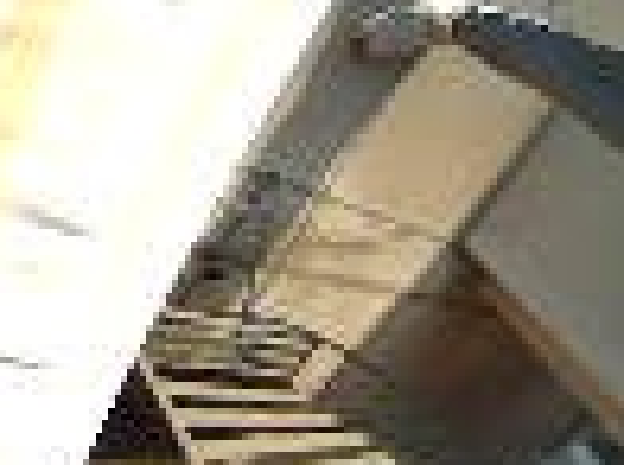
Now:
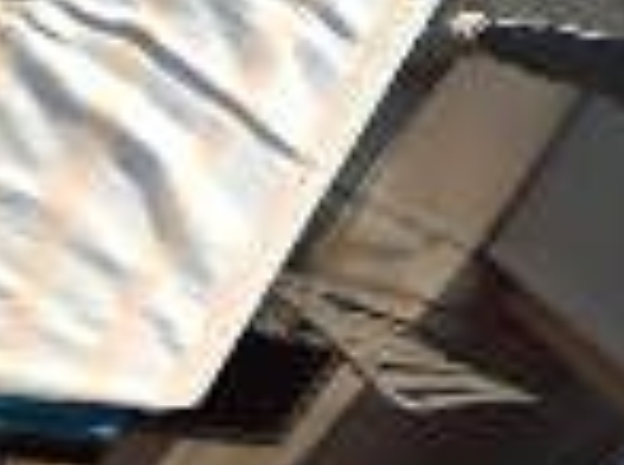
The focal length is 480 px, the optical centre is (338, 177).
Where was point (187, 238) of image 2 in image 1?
out of view
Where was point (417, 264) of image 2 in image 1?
[381, 257]
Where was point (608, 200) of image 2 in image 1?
[590, 196]
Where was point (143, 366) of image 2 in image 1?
out of view
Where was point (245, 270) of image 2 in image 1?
[44, 463]
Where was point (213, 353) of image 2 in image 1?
out of view
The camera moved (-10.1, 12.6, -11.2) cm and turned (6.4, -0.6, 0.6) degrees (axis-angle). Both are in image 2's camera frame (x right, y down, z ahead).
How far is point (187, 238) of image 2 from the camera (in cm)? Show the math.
Same point in image 1: out of view, so can't triangulate
Depth by eye ≈ 28.3 cm
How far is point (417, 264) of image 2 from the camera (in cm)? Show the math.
Same point in image 1: (381, 257)
Lens distortion: small
Without the rotation = (381, 257) rotated by (-6.4, 0.6, -0.6) degrees = (388, 313)
Disparity in y = 313 − 264 = 49 px
Pixels from centre = 313 − 177 = 136 px
Depth = (focal length × move down − pixels from centre × move ahead) / disparity = (480 × 12.6 − 136 × (-11.2)) / 49 = (6048 − (-1523.2)) / 49 = 7571.2 / 49 = 154.5 cm
